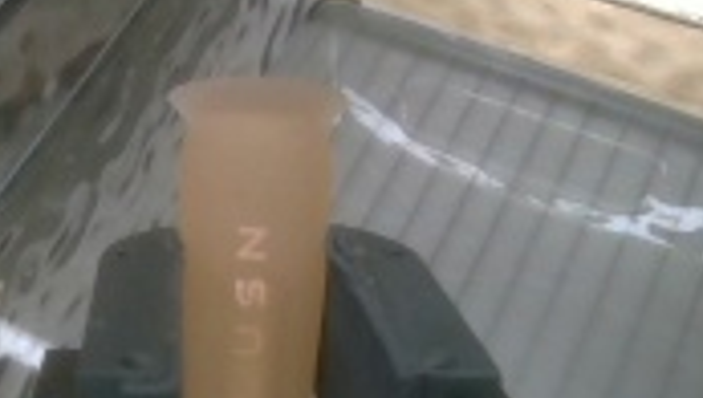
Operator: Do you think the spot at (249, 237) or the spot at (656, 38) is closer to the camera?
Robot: The spot at (249, 237)
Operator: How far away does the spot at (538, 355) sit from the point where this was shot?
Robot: 22.9 cm
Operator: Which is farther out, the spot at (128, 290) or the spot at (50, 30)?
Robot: The spot at (50, 30)
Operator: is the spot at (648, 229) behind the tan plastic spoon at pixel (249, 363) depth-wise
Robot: Yes
